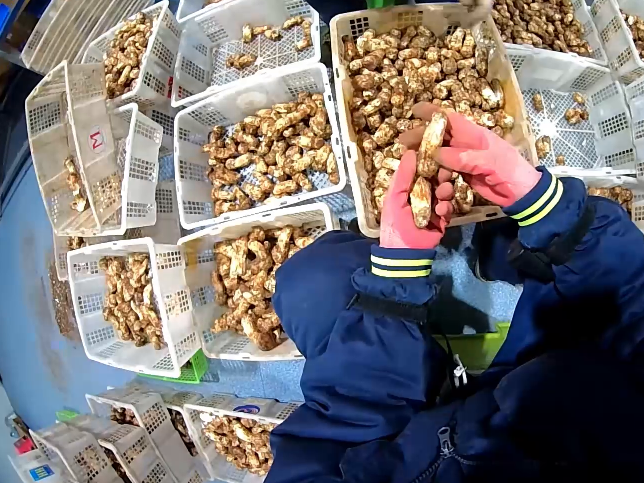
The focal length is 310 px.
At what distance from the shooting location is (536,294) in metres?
0.40

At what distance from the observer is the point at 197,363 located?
0.91m

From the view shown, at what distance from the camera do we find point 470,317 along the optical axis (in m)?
1.01

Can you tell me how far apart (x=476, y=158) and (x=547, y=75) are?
2.428 feet

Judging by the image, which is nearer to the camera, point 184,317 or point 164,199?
point 184,317

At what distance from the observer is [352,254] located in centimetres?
39.9

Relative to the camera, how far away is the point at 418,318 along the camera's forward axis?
12.84 inches

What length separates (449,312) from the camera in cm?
102.9

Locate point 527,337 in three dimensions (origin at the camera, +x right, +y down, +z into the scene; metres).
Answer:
(0.321, 0.161, 0.395)

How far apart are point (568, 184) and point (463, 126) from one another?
13.8 cm

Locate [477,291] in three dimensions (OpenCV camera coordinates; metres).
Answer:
(0.436, 0.148, 0.787)

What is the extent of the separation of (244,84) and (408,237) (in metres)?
0.68

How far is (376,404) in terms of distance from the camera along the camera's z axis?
0.970 feet

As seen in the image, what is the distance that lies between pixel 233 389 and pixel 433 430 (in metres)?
0.90

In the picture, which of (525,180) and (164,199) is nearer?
(525,180)

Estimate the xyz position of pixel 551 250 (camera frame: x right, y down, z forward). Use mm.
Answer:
(261, 12, 283)

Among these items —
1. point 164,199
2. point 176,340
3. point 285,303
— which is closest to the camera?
point 285,303

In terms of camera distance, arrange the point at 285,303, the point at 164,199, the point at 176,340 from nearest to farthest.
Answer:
1. the point at 285,303
2. the point at 176,340
3. the point at 164,199

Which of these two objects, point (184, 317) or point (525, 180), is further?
point (184, 317)

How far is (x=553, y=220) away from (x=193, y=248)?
837mm

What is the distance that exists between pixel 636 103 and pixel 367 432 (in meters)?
0.98

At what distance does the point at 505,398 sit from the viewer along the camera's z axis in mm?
203

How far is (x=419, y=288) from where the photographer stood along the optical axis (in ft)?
1.02
